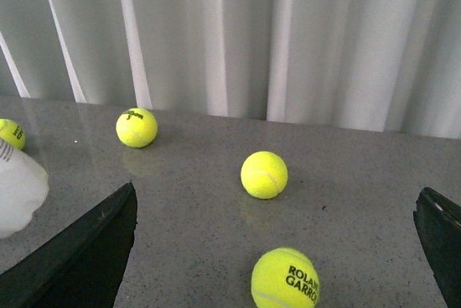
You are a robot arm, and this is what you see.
Should you shift left or right to be lined up with the ball near (285,281)?
right

How far must the end effector move forward until its tips are level with the ball near (285,281) in millimetres?
112

